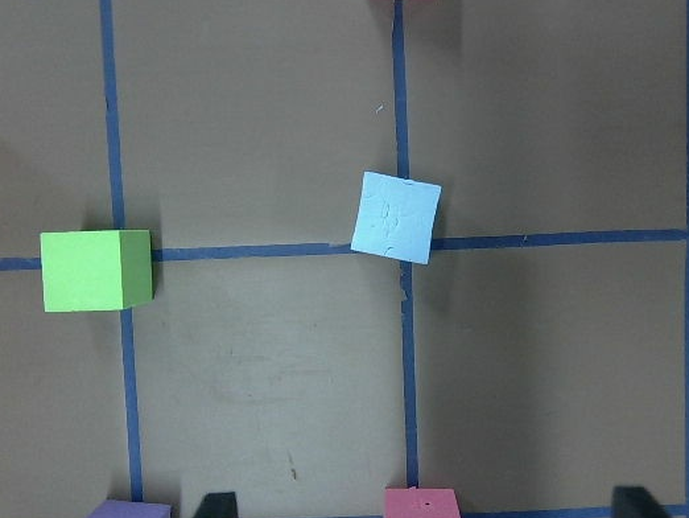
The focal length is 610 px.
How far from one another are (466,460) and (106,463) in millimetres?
315

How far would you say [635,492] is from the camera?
0.134 meters

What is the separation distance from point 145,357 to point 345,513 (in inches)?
8.68

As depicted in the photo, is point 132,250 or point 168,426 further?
point 168,426

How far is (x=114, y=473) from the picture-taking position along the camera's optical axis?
541mm

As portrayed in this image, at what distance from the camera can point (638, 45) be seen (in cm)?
49.8

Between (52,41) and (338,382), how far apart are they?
37.4cm

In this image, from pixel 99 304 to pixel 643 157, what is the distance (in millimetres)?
453

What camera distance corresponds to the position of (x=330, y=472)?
0.528 m

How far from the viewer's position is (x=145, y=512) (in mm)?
520

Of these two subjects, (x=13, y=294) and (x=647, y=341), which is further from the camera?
(x=13, y=294)

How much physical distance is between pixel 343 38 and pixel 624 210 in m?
0.275

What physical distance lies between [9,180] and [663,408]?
0.592m

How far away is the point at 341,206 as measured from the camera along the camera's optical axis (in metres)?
0.519

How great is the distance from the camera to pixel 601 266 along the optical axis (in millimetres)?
506

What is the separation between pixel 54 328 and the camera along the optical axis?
0.539m

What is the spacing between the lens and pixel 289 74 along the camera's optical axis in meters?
0.517

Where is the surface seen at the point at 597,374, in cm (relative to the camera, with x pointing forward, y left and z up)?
(51.0, -21.6, -9.9)

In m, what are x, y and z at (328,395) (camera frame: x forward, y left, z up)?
(0.526, 0.014, -0.118)

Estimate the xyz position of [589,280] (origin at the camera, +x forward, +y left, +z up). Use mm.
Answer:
(508, -208, -18)
